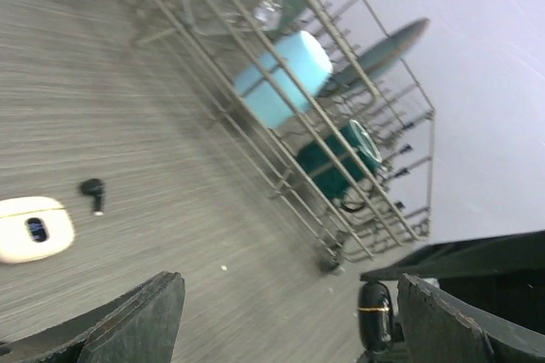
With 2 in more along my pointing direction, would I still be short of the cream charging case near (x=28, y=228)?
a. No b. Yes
b
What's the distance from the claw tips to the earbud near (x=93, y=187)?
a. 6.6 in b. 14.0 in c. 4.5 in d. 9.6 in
d
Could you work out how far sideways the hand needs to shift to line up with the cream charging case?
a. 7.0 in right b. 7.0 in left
b
